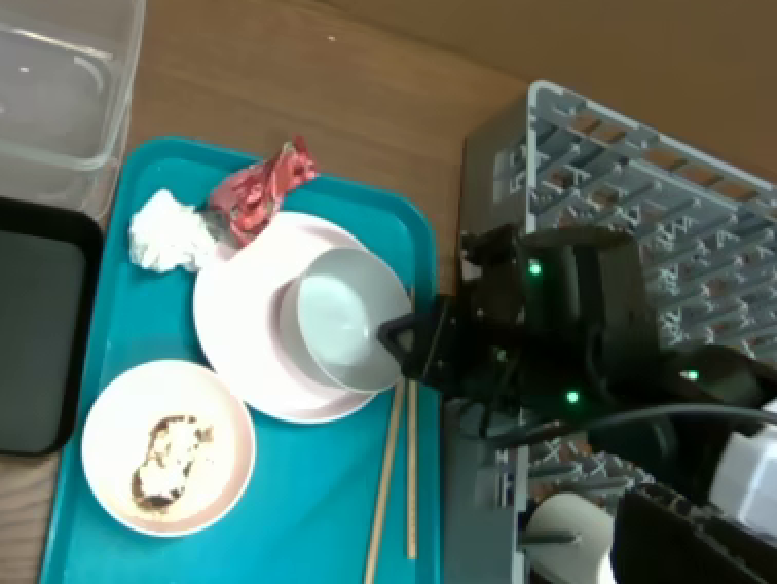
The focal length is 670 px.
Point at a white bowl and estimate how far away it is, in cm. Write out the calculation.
Pixel: (169, 387)
Opposite edges: (106, 388), (228, 510)
Size in pixels = sqrt((228 - 106)**2 + (510 - 388)**2) = 173 px
Real size ~ 12.2 cm
Depth = focal length * real size / size in pixels = 670 * 12.2 / 173 = 47.2 cm
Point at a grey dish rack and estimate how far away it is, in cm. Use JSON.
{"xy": [763, 268], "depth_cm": 80.0}
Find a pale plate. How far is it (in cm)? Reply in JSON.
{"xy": [243, 282], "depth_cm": 57.4}
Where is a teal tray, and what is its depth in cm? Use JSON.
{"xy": [251, 580], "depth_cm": 49.3}
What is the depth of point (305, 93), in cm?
68.2
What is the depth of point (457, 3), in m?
0.720
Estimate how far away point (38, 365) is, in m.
0.493
